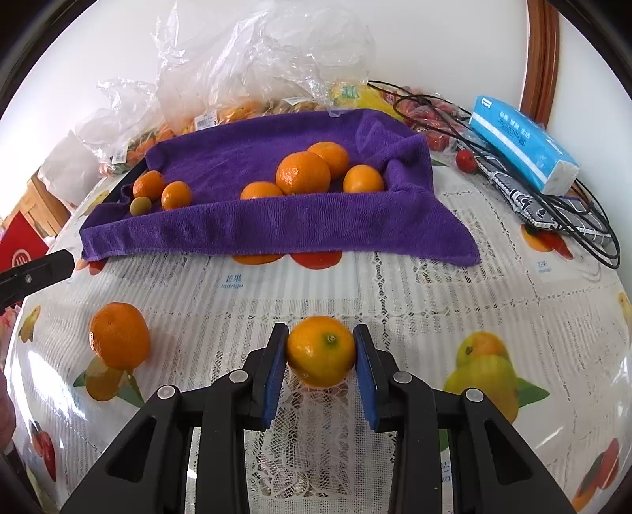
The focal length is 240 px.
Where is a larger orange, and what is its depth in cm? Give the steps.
Location: (321, 346)
Opposite edges: (295, 326), (345, 376)
Apparent size = sqrt((345 - 295)^2 + (376 - 326)^2) = 71 px
Real size ≈ 3.1 cm
Distance = focal length * real size / apparent size = 240 * 3.1 / 71 = 10.5 cm
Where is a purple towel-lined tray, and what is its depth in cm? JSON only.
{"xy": [405, 218], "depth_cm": 14.5}
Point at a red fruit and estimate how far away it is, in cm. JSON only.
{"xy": [466, 161], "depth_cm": 22.1}
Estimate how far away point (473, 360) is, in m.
0.111
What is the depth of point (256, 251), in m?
0.166
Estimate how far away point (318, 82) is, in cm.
22.6
